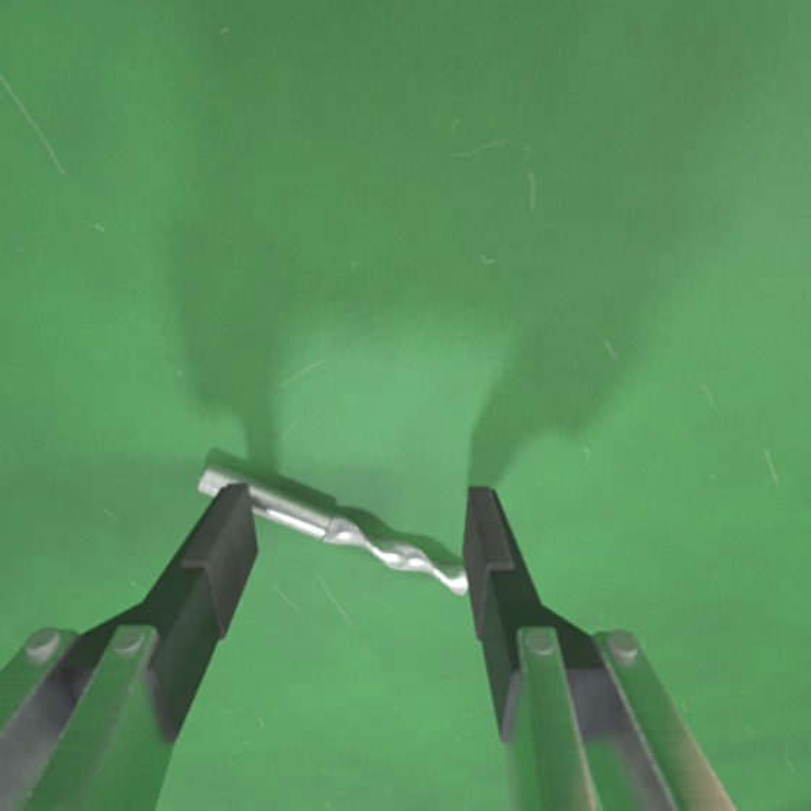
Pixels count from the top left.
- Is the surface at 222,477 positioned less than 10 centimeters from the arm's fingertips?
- yes
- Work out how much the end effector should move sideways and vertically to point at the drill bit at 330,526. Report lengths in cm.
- 1.1 centimeters to the left / 1.2 centimeters down
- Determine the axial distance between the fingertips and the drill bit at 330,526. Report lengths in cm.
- 1.2 centimeters
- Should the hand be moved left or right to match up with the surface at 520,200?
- right
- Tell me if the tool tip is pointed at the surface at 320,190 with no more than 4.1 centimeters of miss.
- no
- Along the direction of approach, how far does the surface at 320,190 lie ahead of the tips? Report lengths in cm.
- 1.7 centimeters
